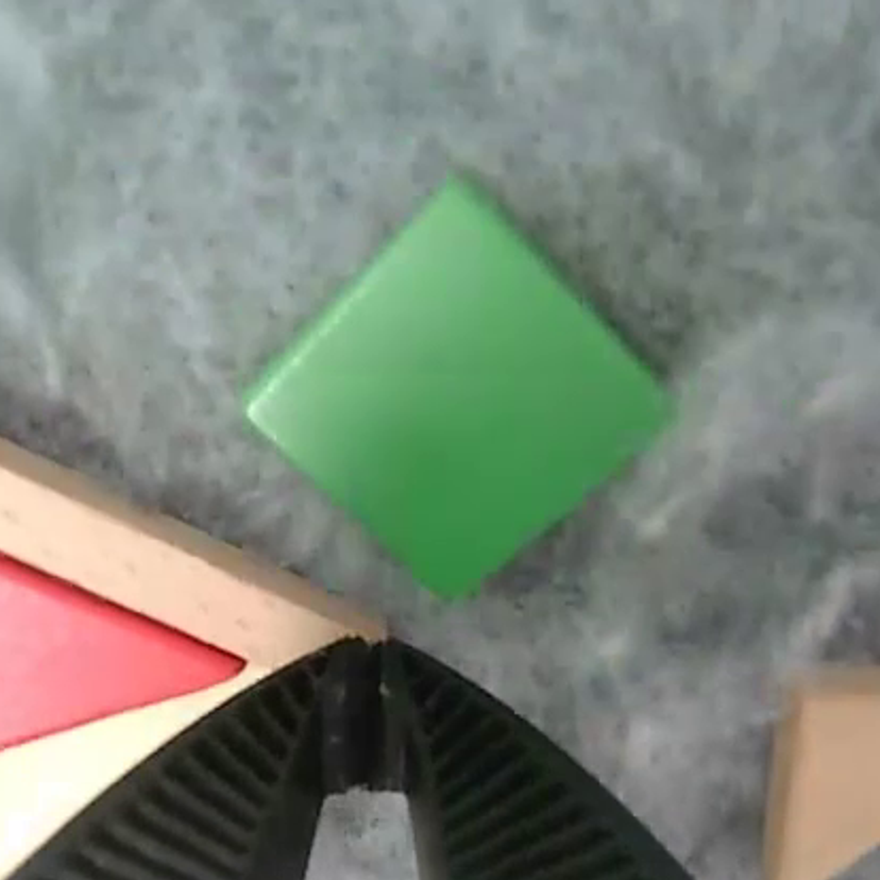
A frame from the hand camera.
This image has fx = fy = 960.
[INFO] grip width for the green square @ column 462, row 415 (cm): 3.5
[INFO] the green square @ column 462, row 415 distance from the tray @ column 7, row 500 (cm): 5.4
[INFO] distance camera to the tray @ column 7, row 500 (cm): 11.3
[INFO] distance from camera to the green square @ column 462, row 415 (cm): 10.6
